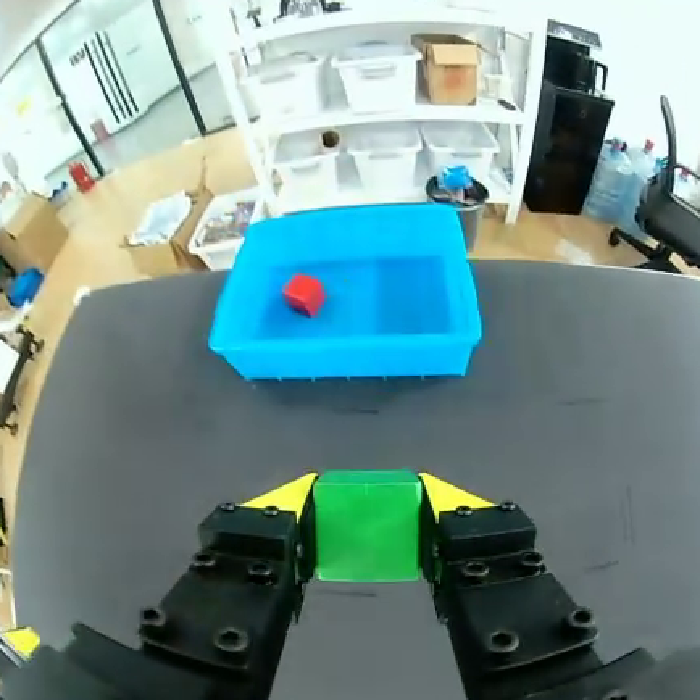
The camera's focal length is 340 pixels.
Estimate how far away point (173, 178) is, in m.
2.00
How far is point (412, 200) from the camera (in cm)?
136.6
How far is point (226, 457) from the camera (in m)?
0.28
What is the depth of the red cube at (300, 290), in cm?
35.6
